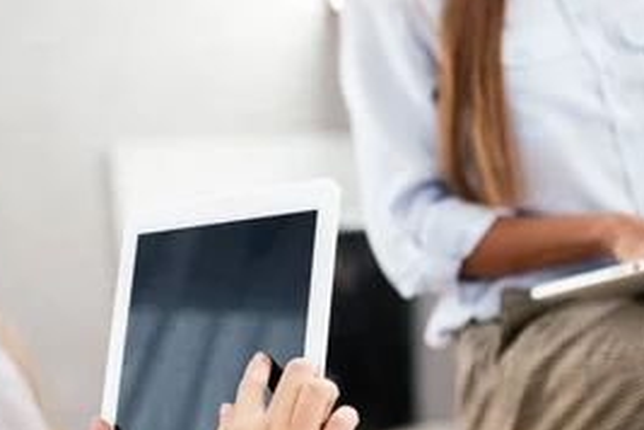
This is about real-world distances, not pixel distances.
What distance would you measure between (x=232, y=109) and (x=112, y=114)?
355 mm

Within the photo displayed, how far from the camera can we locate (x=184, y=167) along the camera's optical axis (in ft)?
13.5

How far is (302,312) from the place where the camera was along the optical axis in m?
0.97

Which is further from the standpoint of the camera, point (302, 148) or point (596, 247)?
point (302, 148)

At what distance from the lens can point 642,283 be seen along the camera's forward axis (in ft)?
4.85

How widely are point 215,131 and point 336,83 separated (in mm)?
438

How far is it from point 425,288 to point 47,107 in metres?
2.45

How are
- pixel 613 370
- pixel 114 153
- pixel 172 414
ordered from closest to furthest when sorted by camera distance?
pixel 172 414
pixel 613 370
pixel 114 153

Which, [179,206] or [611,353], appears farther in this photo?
[611,353]

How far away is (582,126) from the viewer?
172cm

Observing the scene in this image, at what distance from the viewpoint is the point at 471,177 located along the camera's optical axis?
66.4 inches

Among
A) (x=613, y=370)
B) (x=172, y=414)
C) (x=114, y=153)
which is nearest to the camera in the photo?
(x=172, y=414)

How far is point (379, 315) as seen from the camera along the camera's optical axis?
14.8ft

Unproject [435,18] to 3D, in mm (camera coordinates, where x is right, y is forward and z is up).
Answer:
(115, 1738, 199)

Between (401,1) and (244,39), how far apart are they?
2638 mm

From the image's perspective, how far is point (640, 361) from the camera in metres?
1.47

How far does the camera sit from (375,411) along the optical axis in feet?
14.8

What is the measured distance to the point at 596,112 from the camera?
1.73 m

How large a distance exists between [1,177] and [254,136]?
0.71 meters

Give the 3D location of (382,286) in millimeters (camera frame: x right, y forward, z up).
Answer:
(159, 4515, -188)

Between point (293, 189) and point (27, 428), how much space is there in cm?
40

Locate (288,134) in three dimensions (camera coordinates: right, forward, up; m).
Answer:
(-0.09, 4.41, 0.21)
